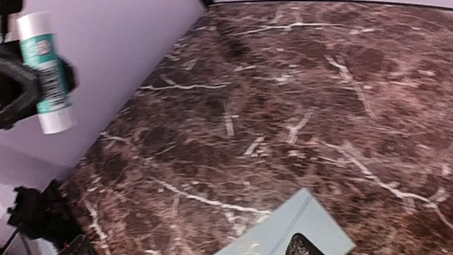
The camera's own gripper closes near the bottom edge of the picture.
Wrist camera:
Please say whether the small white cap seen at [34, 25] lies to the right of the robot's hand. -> no
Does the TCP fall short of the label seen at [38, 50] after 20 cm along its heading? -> no
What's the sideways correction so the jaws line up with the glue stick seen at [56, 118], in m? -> left 0.09 m
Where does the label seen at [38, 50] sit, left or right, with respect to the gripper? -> left
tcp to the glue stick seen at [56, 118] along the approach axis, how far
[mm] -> 96 mm
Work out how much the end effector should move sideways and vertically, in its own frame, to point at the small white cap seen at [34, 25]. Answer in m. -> left 0.10 m; up 0.06 m
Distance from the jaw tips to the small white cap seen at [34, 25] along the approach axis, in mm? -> 112 mm
